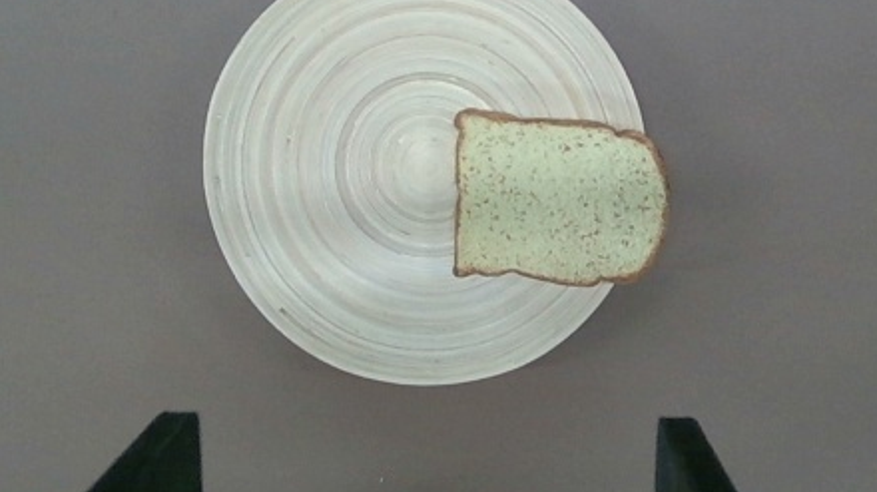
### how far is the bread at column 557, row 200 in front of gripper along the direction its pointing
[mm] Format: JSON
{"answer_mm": 348}

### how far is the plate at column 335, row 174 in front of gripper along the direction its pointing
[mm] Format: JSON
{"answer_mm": 382}

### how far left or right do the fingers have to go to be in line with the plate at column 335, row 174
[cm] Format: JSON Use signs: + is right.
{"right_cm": -9.2}

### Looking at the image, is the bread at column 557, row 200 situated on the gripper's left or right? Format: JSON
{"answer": "right"}

